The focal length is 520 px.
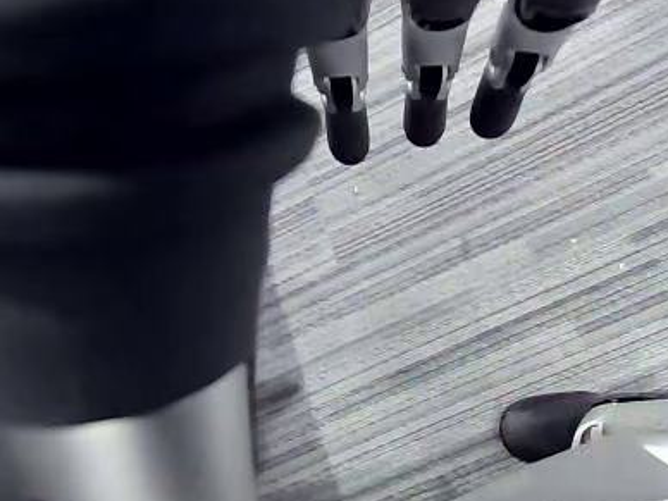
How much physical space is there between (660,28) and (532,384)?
49.7cm

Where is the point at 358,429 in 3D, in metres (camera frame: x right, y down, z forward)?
(0.031, 0.225, 0.650)

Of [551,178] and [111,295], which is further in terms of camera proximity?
[551,178]

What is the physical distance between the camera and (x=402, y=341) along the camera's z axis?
666mm

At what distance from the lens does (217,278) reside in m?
0.068

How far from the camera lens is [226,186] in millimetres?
63

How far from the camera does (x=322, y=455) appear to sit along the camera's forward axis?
25.78 inches

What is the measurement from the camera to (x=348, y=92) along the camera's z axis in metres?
0.151

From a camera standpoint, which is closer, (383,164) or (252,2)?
(252,2)

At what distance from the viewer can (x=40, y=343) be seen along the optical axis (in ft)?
0.211

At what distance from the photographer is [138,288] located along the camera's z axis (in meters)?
0.063

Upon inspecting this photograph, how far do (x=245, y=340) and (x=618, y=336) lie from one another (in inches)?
24.23

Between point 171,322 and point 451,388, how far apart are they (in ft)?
1.987

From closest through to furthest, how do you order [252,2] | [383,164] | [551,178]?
1. [252,2]
2. [551,178]
3. [383,164]

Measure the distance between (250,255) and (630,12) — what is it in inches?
32.12

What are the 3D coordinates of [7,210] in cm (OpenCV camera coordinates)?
(-3.4, -0.4, 5.6)

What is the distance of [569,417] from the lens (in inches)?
21.13

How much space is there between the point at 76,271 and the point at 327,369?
0.647m

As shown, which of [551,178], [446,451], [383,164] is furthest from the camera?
[383,164]

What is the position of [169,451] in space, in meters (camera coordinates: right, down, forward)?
(-0.023, 0.028, 0.072)

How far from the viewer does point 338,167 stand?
783 millimetres

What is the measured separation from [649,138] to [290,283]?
505mm

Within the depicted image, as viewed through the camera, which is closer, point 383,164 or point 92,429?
point 92,429
